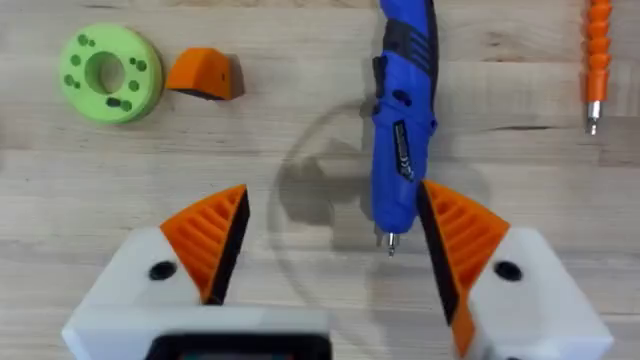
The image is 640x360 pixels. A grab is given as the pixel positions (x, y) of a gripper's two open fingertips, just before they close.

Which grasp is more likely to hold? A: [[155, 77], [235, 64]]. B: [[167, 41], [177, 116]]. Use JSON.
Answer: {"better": "A", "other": "slips"}

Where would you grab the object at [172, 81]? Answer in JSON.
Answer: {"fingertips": [[187, 36], [204, 111]]}

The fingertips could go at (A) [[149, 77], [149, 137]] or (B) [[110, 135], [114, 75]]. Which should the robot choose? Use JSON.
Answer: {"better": "B", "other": "finger_hits_object"}

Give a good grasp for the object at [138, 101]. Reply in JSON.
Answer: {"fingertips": [[117, 73], [128, 17]]}

